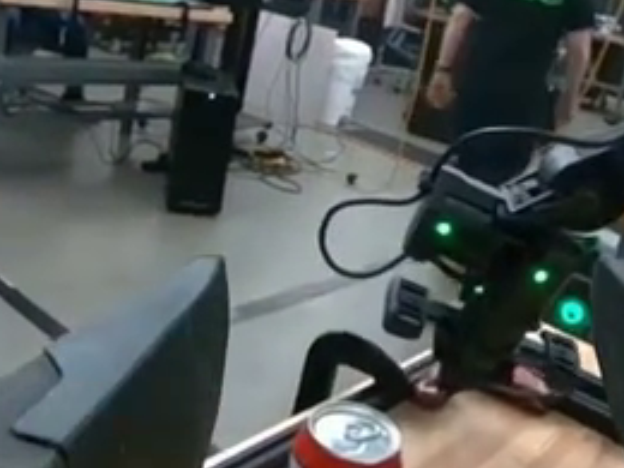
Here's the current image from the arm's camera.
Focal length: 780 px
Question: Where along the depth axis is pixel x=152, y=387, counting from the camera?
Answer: Depth: 8cm.

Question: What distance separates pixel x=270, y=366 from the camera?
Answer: Approximately 253cm.

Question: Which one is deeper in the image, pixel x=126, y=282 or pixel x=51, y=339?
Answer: The more distant is pixel x=126, y=282.

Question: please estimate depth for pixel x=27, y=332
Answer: 242cm, roughly.

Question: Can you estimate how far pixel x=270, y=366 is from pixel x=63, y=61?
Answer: The distance is about 203cm.

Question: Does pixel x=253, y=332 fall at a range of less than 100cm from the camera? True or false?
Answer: false

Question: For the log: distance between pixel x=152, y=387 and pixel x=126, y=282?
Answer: I get 289cm.

